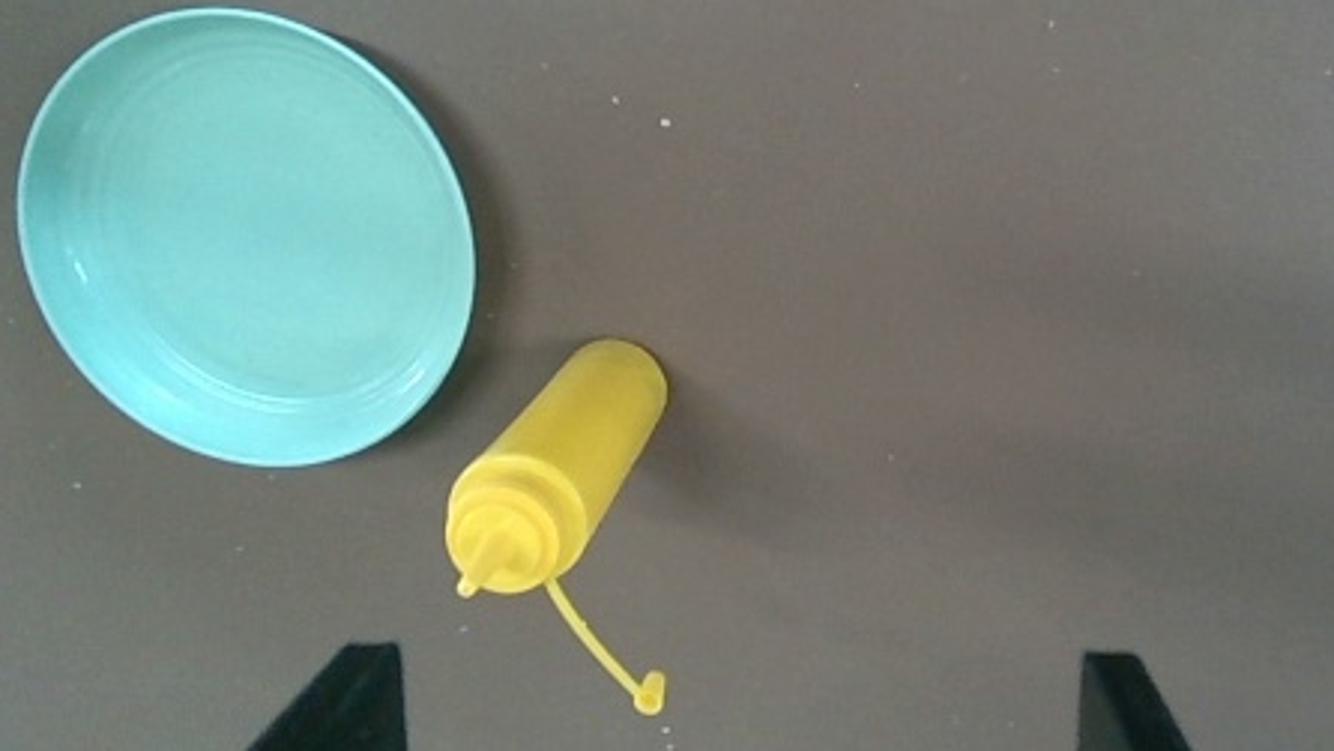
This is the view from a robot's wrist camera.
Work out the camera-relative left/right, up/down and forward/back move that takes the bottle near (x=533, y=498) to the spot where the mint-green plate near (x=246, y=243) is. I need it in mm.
left by 160, up by 84, forward by 132
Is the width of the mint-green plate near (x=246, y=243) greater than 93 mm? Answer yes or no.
yes
